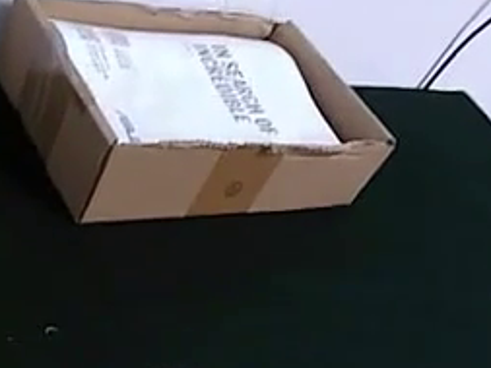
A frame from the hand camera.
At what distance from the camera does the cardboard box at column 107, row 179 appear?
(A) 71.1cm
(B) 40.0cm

(B)

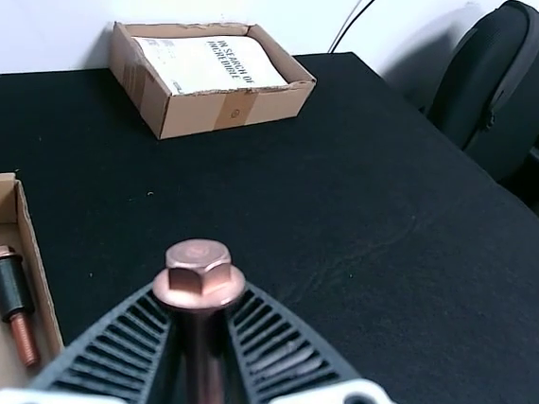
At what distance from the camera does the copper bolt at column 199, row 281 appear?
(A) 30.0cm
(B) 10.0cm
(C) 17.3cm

(B)

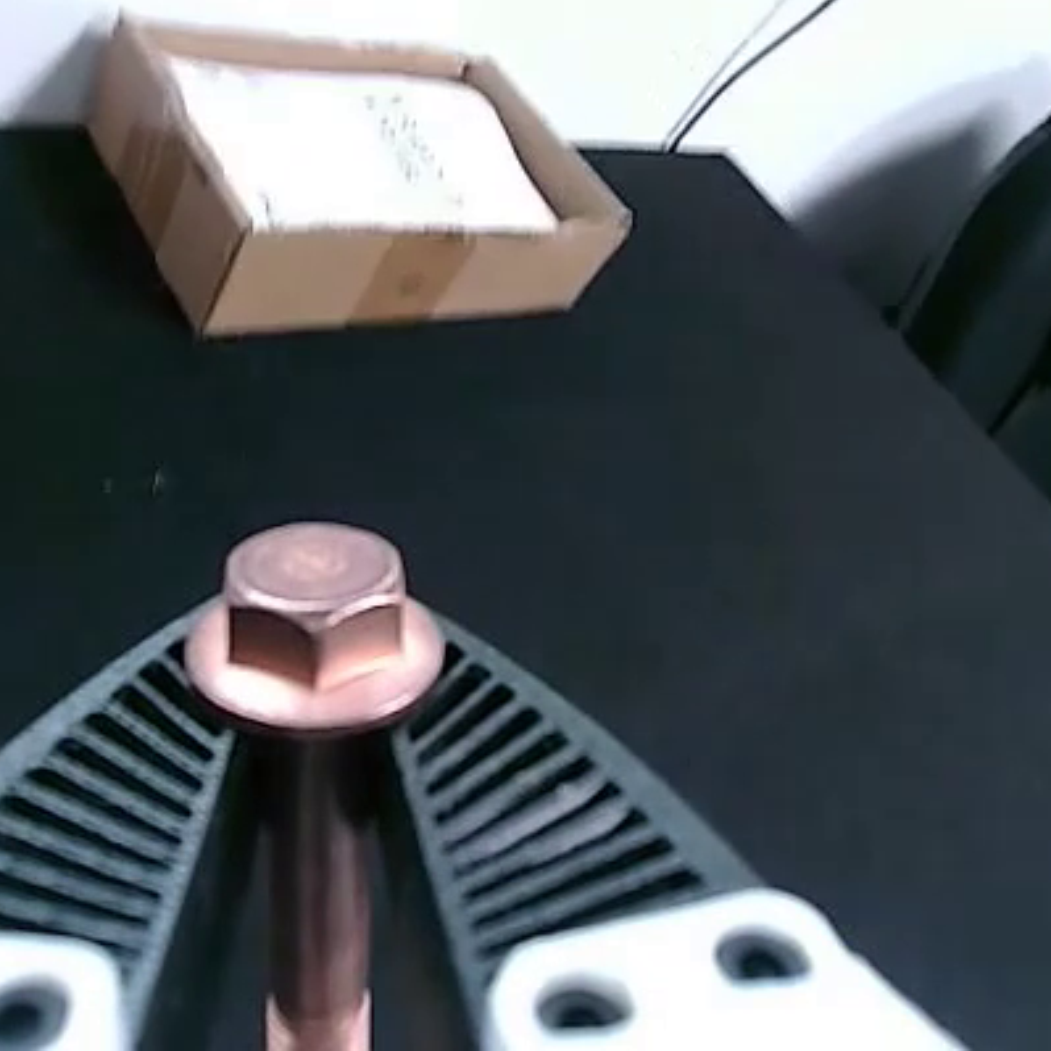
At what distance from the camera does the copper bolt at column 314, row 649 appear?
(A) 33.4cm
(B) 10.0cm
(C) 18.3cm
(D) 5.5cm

(B)

